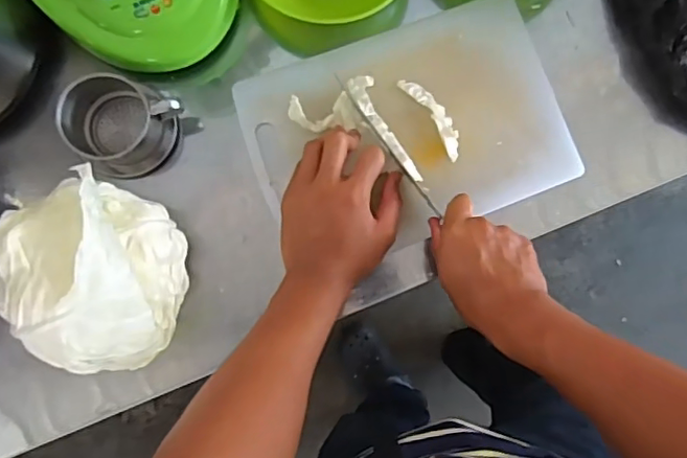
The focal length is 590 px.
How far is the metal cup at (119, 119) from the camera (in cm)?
53.3
